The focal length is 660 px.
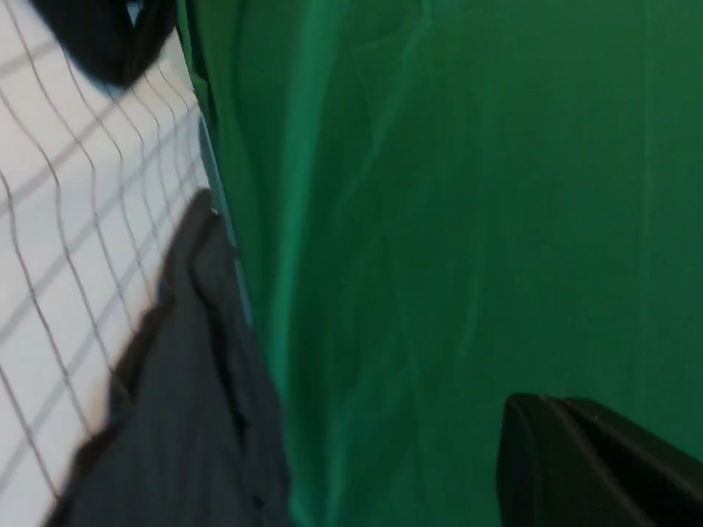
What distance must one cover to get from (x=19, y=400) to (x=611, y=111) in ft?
1.780

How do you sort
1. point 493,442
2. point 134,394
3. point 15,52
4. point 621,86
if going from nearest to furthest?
point 15,52 < point 134,394 < point 621,86 < point 493,442

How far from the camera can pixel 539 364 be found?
2.434ft

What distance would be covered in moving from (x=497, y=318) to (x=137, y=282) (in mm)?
447

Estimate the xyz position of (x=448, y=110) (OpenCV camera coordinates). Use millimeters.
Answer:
(88, -140, 615)

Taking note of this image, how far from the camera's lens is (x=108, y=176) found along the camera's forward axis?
349 millimetres

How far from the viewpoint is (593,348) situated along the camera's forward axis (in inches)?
28.30

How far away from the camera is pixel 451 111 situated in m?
0.615

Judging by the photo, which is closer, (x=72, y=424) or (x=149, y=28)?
(x=72, y=424)

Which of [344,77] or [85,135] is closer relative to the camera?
[85,135]

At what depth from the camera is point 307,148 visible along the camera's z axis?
0.632 meters

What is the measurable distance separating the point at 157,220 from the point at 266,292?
0.935 feet

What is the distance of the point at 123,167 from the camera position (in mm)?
372

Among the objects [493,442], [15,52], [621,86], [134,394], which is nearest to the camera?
[15,52]

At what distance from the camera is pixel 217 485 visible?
0.481m

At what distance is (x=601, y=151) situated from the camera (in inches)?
24.69

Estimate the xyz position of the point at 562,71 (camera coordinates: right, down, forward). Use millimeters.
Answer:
(184, -169, 598)

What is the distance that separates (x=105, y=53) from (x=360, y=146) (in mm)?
331

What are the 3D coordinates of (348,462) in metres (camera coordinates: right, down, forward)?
(-0.003, 0.255, 0.842)

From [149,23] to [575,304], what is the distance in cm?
51.1

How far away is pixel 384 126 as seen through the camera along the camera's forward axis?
2.055ft

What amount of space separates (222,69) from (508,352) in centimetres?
42.5

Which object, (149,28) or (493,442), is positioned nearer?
(149,28)
